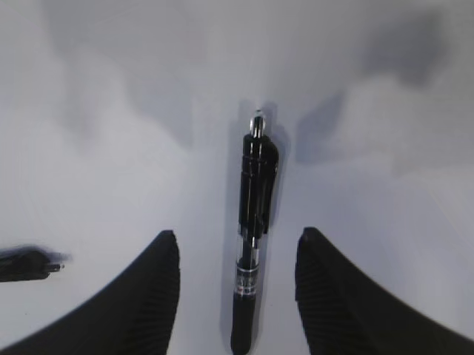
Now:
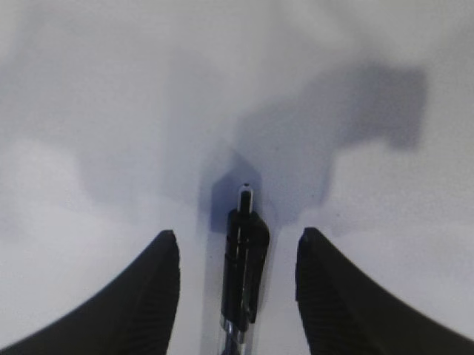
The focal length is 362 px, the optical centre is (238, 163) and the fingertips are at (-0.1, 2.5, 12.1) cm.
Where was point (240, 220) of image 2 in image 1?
[253, 139]
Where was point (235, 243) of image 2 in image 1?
[249, 160]
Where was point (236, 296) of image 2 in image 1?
[251, 206]
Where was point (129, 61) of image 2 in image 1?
out of view
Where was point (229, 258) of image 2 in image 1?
[244, 174]
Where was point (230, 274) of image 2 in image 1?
[246, 188]
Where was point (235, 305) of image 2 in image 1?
[250, 215]
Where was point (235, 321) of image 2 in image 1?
[250, 228]
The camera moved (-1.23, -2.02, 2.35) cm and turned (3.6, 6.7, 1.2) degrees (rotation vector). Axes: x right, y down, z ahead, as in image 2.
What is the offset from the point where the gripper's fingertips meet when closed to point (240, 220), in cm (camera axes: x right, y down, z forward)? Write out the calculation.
Same point in image 1: (253, 139)
Lens distortion: small
With the camera's turn undone = (253, 139) rotated by (-3.6, -6.7, -1.2) degrees = (210, 162)
Disparity in y = 162 − 220 = -58 px
Pixels from centre = 162 − 163 = -1 px
Depth = (focal length × move down − pixels from centre × move ahead) / disparity = (362 × (-2.02) − (-1) × 2.35) / (-58) = (-731.24 − (-2.35)) / (-58) = -728.89 / (-58) = 12.6 cm
Right of the camera = (x − centre x) × depth / focal length = (240 − 238) × 12.6 / 362 = 0.1 cm
Down from the camera = (y − centre y) × depth / focal length = (220 − 163) × 12.6 / 362 = 2.0 cm
Offset = (right, down, depth) − fingertips = (0.1, 2.0, 12.6) − (-0.1, 2.5, 12.1) = (0.2, -0.5, 0.5) cm
If I closed now, would that point be between the fingertips? maybe
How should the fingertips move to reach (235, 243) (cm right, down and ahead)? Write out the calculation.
Same point in image 1: (249, 160)
Lens distortion: small
With the camera's turn undone = (249, 160) rotated by (-3.6, -6.7, -1.2) degrees = (207, 183)
Disparity in y = 183 − 243 = -60 px
Pixels from centre = 183 − 163 = 20 px
Depth = (focal length × move down − pixels from centre × move ahead) / disparity = (362 × (-2.02) − 20 × 2.35) / (-60) = (-731.24 − 47) / (-60) = -778.24 / (-60) = 13.0 cm
Right of the camera = (x − centre x) × depth / focal length = (235 − 238) × 13.0 / 362 = -0.1 cm
Down from the camera = (y − centre y) × depth / focal length = (243 − 163) × 13.0 / 362 = 2.9 cm
Offset = (right, down, depth) − fingertips = (-0.1, 2.9, 13.0) − (-0.1, 2.5, 12.1) = (0.0, 0.4, 0.9) cm
If I closed now, would that point be between the fingertips? maybe
